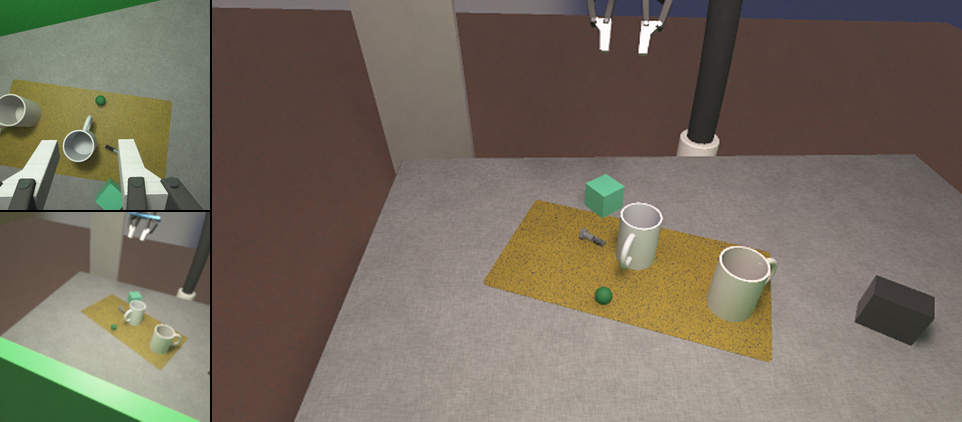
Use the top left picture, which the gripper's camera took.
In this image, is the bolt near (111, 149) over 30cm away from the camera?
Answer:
Yes.
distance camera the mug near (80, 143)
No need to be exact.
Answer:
Its depth is about 44cm.
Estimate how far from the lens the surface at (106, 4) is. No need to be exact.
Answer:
Roughly 73cm.
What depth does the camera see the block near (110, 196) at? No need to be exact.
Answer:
I'd say 38cm.
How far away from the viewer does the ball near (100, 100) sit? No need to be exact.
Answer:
Close to 43cm.
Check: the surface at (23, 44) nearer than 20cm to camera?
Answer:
No.
